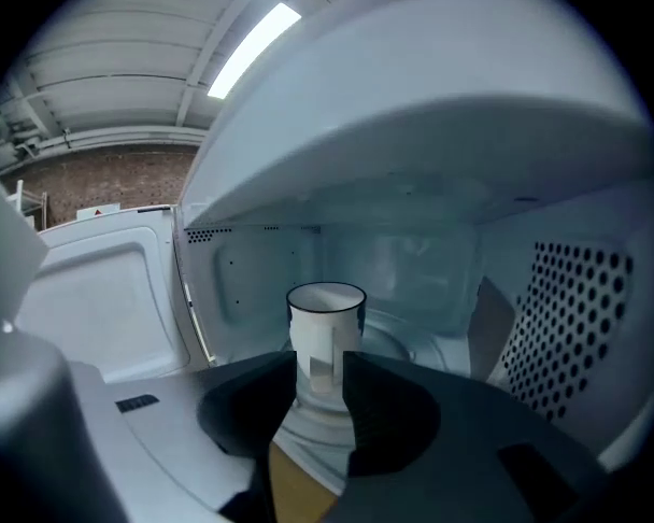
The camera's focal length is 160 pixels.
i need the depth for the spot at pixel column 170, row 282
Answer: 16.1 cm.
Tell me the distance between the camera and the spot at pixel column 168, row 302.
Answer: 15.8 cm.
depth of the spot at pixel column 185, row 270
Answer: 17.8 cm.
what is distance between the spot at pixel column 168, row 302 and the spot at pixel column 173, row 273
Answer: 4.0 cm.
whether the spot at pixel column 205, row 266 is farther from the viewer than the spot at pixel column 178, row 251
Answer: Yes.
depth of the spot at pixel column 172, row 268
Answer: 16.4 cm.
Give the depth of the spot at pixel column 173, row 273 relative to the camera.
Answer: 16.5 cm.
